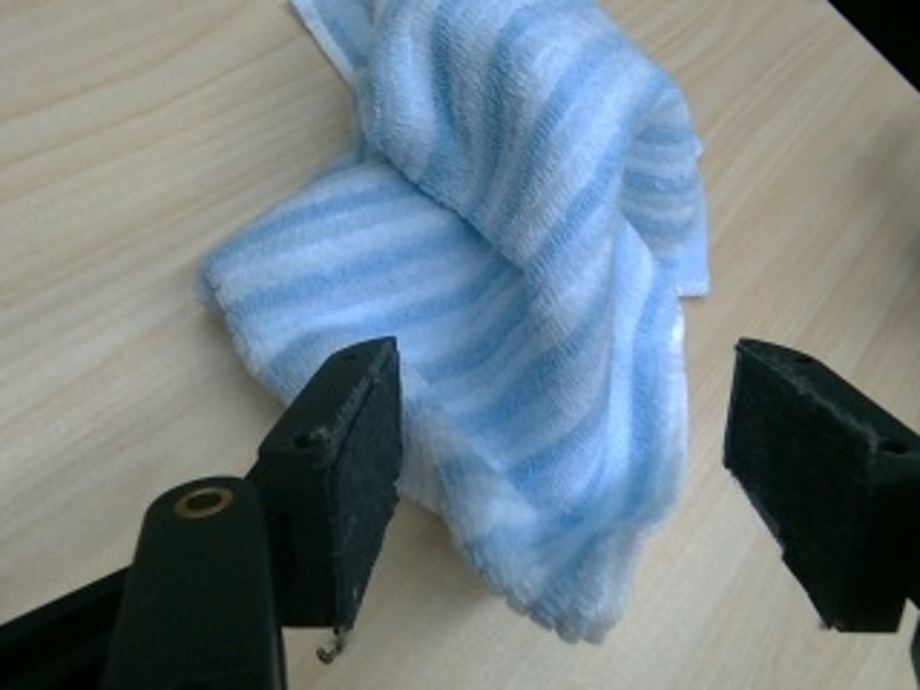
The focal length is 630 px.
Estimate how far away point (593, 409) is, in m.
0.161
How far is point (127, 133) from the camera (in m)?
0.199
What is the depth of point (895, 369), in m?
0.282
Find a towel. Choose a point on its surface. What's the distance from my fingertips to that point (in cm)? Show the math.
Where the fingertips would meet: pixel (565, 387), depth ≈ 11.4 cm
Towel: pixel (536, 332), depth ≈ 15.6 cm
Ahead = object depth - fingertip depth = 15.6 - 11.4 = 4.2 cm
Right of the fingertips ≈ -0.4 cm
Down from the fingertips ≈ -1.1 cm
Total distance = sqrt(ahead^2 + right^2 + down^2) = sqrt(4.2^2 + (-0.4)^2 + (-1.1)^2) = 4.4 cm
